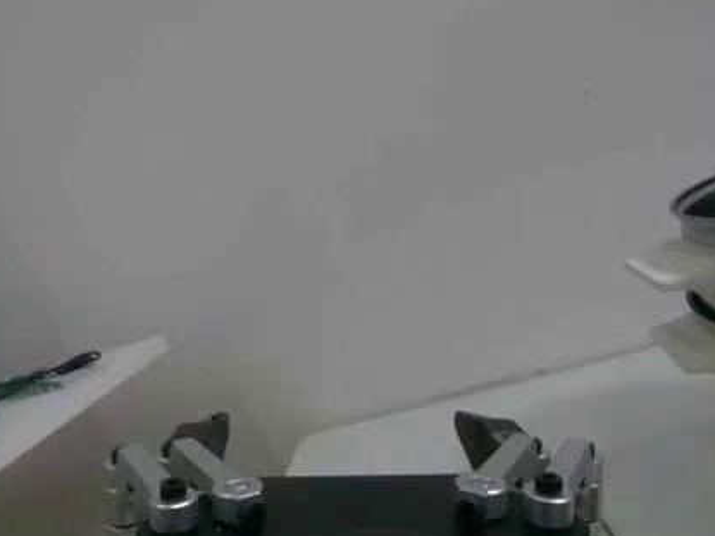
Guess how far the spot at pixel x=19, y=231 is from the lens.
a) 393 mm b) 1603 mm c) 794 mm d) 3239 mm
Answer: c) 794 mm
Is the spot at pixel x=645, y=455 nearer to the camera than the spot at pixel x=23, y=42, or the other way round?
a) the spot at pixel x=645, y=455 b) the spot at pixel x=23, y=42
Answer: a) the spot at pixel x=645, y=455
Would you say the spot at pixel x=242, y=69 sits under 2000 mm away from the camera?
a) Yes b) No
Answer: a) Yes
